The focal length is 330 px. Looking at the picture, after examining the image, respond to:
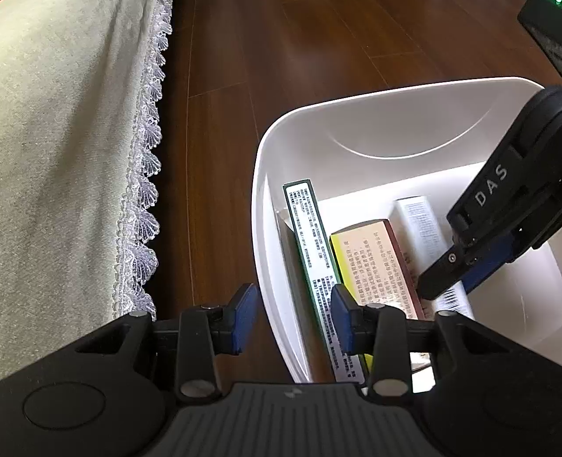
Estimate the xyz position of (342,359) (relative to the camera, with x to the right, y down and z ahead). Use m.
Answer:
(0.035, 0.078, 0.182)

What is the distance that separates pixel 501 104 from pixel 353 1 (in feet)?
2.67

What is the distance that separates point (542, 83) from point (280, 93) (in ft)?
2.21

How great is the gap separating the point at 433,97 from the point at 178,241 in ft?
1.44

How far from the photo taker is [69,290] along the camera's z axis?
0.23 metres

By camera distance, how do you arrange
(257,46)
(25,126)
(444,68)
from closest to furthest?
(25,126) < (444,68) < (257,46)

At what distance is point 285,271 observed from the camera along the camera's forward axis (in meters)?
0.20

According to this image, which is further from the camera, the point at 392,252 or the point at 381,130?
the point at 381,130

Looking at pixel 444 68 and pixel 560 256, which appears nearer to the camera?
pixel 560 256

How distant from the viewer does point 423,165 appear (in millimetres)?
308

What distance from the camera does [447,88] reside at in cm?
22.8

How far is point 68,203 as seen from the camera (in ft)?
0.81

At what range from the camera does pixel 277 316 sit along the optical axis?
177 millimetres

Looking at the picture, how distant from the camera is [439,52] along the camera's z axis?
658 millimetres

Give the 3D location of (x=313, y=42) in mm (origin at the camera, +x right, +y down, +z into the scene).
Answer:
(77, -468, 729)

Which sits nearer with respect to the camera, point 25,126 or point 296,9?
point 25,126

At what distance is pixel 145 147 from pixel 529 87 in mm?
475

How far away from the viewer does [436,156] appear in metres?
0.30

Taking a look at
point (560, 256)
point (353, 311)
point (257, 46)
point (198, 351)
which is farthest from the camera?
point (257, 46)

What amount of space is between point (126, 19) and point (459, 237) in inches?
21.27

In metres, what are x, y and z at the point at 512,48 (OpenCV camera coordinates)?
(0.643, -0.498, 0.643)

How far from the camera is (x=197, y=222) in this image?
21.34 inches

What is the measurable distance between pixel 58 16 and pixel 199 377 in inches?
14.48
